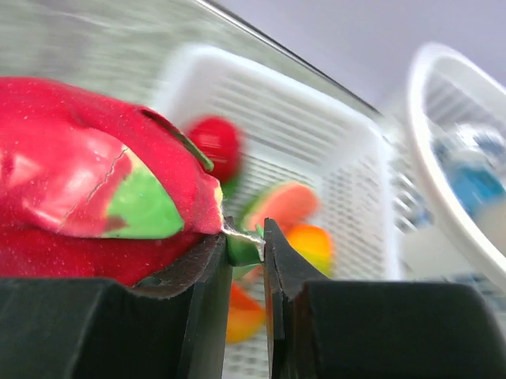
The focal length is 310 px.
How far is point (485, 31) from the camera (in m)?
0.46
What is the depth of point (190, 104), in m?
0.34
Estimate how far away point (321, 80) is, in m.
0.58
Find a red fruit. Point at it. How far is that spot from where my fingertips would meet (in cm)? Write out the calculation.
Where the fingertips would meet: at (247, 226), depth ≈ 14.9 cm
Red fruit: at (215, 134), depth ≈ 32.3 cm
Forward = object depth - fingertip depth = 32.3 - 14.9 = 17.4 cm
Right of the fingertips ≈ -4.0 cm
Down from the fingertips ≈ -7.4 cm
Straight-line distance = √(forward² + right² + down²) = √(17.4² + (-4.0)² + (-7.4)²) = 19.3 cm
